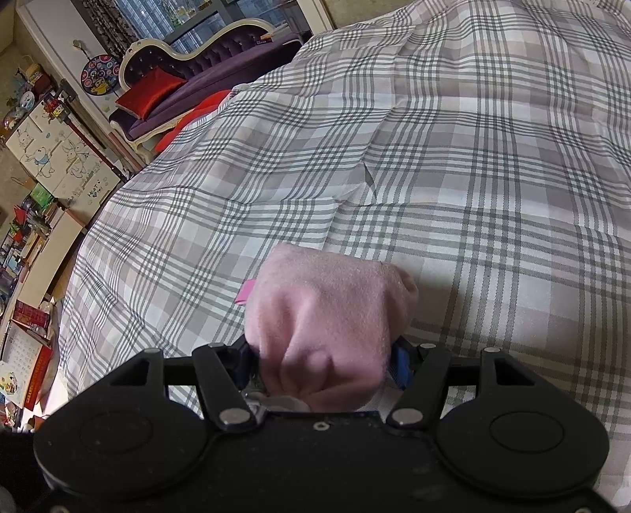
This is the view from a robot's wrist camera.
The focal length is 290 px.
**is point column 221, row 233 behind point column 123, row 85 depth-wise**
no

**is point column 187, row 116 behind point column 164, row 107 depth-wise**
no

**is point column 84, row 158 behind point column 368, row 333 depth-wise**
yes

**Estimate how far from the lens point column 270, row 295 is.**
around 4.6 in

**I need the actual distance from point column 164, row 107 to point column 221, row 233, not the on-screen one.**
around 60.9 in

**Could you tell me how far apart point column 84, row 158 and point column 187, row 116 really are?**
around 64.3 in

